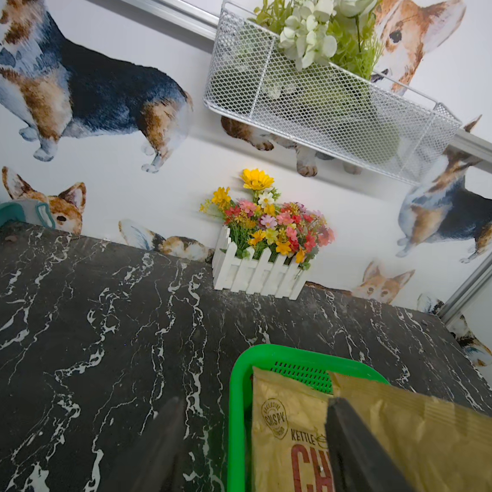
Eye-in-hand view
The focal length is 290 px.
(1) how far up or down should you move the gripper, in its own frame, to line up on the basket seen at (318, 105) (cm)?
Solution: 7.6 up
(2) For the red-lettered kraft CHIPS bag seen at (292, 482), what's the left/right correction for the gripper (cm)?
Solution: 3.7 right
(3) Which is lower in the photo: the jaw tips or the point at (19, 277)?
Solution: the jaw tips
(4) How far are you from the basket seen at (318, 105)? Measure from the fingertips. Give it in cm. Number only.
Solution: 40.8
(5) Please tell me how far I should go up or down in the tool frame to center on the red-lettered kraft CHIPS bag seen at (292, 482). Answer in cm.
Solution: 27.1 down
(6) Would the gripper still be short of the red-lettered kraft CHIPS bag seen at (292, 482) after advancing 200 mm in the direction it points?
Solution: no
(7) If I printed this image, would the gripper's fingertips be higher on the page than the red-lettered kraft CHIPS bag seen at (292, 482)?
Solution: yes
